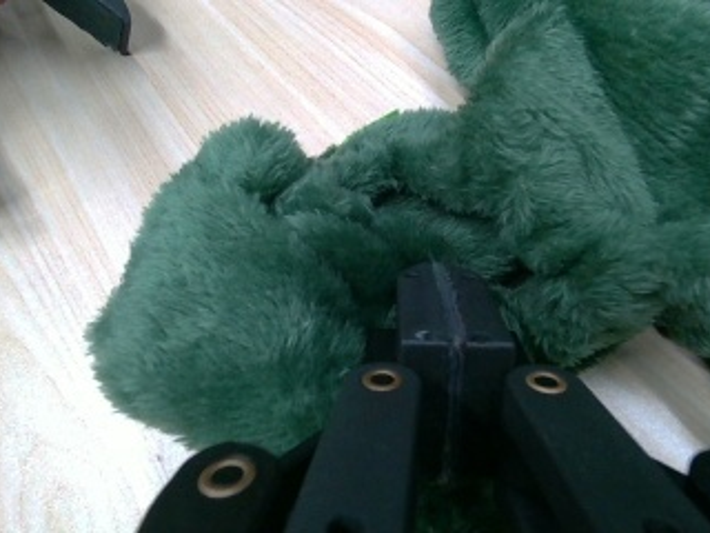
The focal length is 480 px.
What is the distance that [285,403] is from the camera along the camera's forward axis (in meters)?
0.084

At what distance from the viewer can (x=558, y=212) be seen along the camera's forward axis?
7.8cm

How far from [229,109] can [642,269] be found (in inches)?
5.59

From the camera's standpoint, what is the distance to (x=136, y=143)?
0.570 feet

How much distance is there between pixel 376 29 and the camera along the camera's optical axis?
0.588ft

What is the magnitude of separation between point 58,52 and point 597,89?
0.211 metres

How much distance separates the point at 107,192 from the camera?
165 mm

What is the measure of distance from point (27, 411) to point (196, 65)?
5.12 inches

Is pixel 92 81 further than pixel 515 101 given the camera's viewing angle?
Yes

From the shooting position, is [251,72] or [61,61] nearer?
[251,72]

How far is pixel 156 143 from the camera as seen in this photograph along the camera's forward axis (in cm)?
17.2

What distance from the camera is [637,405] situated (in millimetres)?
106

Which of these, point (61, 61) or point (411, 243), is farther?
point (61, 61)

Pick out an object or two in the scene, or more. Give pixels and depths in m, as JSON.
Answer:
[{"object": "cloth", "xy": [586, 145], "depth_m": 0.092}]

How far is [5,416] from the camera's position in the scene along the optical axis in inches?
5.26

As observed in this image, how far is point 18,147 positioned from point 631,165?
0.201 m

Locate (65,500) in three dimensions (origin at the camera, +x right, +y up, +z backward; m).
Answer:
(-0.069, -0.056, -0.120)

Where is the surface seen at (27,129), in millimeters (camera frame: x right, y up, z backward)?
(-122, 51, -187)
